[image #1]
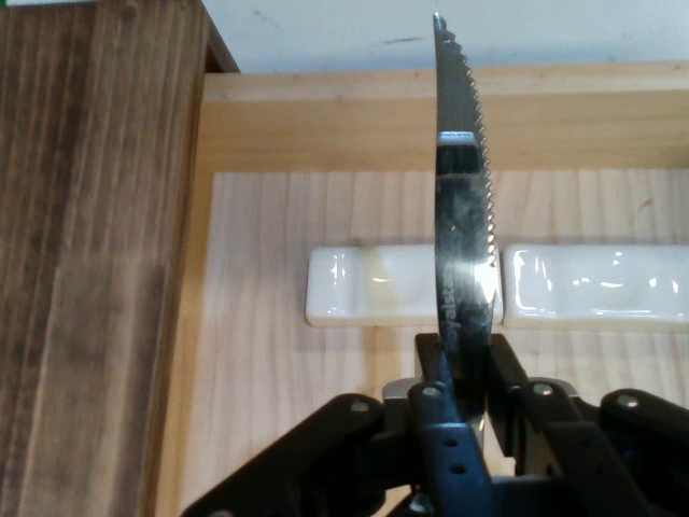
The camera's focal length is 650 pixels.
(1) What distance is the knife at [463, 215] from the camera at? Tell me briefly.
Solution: The camera is 16.6 cm from the knife at [463, 215].
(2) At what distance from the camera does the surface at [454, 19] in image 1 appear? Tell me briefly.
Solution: 44.6 cm from the camera.
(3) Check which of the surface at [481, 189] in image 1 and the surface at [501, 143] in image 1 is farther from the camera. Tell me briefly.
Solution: Probably the surface at [501, 143] in image 1.
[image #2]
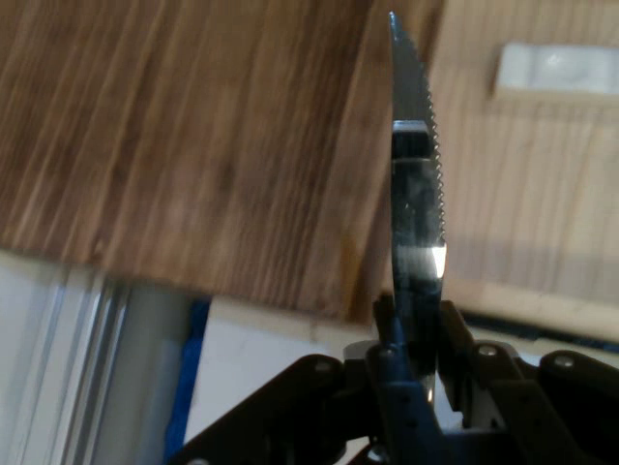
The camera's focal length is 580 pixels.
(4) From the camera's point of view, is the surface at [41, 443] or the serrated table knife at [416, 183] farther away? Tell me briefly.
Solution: The surface at [41, 443] is farther.
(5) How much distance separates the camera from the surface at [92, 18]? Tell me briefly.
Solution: Close to 49.0 cm.
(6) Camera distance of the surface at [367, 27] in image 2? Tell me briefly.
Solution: Roughly 41.9 cm from the viewpoint.
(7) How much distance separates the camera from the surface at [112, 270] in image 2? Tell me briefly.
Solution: 43.1 cm.
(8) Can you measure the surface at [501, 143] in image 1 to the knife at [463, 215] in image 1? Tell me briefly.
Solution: ~20.0 cm
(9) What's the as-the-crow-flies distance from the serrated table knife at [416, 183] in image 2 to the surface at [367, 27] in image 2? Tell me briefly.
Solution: roughly 28.7 cm
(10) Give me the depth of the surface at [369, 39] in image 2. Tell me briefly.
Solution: Around 41.6 cm.
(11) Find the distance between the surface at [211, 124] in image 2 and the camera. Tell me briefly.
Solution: Around 43.2 cm.
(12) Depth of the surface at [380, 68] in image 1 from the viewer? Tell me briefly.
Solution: I'd estimate 44.8 cm.
